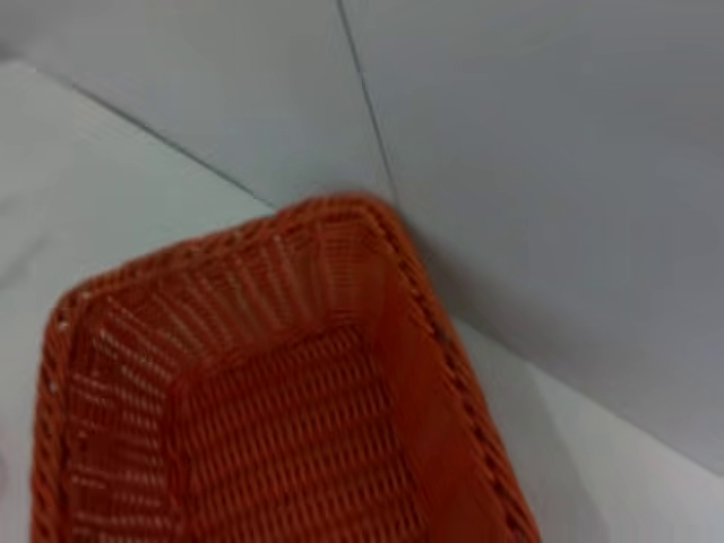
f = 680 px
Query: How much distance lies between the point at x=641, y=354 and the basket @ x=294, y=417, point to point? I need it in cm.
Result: Around 20.9 cm.
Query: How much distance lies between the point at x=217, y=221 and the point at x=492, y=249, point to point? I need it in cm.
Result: Around 28.3 cm.
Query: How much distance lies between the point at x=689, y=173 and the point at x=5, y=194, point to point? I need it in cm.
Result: Around 61.9 cm.
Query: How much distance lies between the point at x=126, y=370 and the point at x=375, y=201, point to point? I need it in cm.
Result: Around 18.5 cm.
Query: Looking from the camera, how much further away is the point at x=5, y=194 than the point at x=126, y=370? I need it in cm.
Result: The point at x=5, y=194 is farther by 22.8 cm.
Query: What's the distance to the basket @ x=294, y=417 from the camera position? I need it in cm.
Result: The basket @ x=294, y=417 sits about 42.6 cm away.
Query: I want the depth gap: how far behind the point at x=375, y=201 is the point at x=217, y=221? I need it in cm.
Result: I'd say 16.6 cm.
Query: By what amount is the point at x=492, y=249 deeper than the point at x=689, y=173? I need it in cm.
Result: Estimated 12.8 cm.
